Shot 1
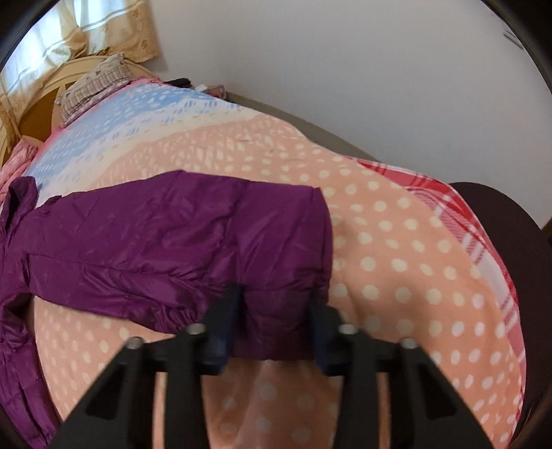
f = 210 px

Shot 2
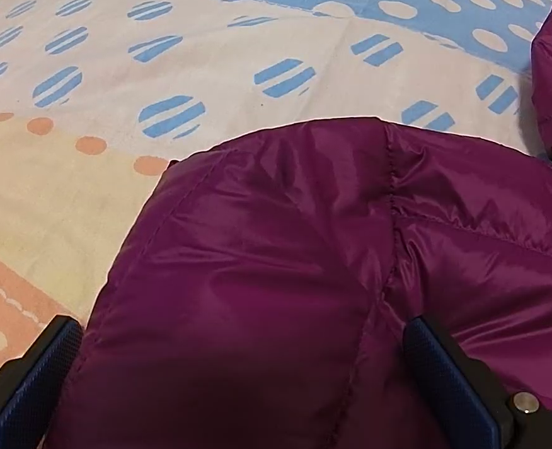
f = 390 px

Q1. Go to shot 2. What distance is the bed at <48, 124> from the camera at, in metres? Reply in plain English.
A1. 0.160 m.

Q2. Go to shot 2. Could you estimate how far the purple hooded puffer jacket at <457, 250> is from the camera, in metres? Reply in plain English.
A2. About 0.111 m from the camera.

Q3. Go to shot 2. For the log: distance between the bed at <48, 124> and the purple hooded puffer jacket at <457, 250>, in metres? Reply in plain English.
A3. ~0.181 m

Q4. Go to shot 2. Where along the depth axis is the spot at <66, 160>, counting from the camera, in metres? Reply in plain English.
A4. 0.148 m from the camera.

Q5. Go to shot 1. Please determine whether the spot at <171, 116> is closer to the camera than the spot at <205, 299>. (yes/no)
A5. no

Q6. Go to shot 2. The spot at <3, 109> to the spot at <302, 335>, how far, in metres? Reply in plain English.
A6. My estimate is 0.195 m.

